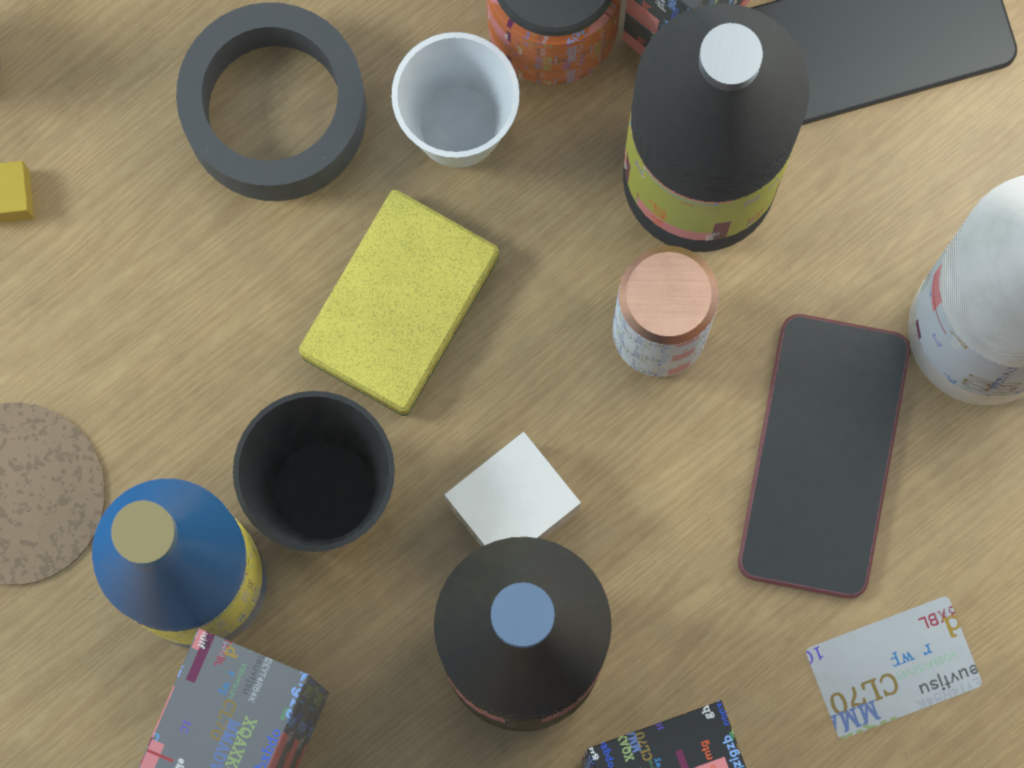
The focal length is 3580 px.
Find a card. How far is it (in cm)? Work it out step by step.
Position in the image: (893, 667)
Endpoints: (822, 694), (965, 640)
Span in the image = √((965 - 822)² + (694 - 640)²) = 153 px
Actual span ≈ 8.6 cm
Depth = focal length × actual span / span in the image = 3580 × 8.6 / 153 = 201.2 cm
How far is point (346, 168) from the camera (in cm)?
203.8
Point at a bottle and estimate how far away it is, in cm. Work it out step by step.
Position in the image: (178, 562)
Endpoints: (140, 624), (221, 502)
Span in the image = √((221 - 140)² + (624 - 502)²) = 146 px
Actual span ≈ 7.4 cm
Depth = focal length × actual span / span in the image = 3580 × 7.4 / 146 = 181.5 cm
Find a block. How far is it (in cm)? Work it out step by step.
Position in the image: (513, 496)
Endpoints: (472, 534), (553, 469)
Span in the image = √((553 - 472)² + (534 - 469)²) = 104 px
Actual span ≈ 5.7 cm
Depth = focal length × actual span / span in the image = 3580 × 5.7 / 104 = 196.2 cm
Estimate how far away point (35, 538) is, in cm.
200.6
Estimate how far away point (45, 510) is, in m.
2.008
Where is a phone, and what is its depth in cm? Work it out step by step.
Position in the image: (824, 456)
Endpoints: (799, 588), (849, 323)
Span in the image = √((849 - 799)² + (588 - 323)²) = 270 px
Actual span ≈ 15.2 cm
Depth = focal length × actual span / span in the image = 3580 × 15.2 / 270 = 201.5 cm
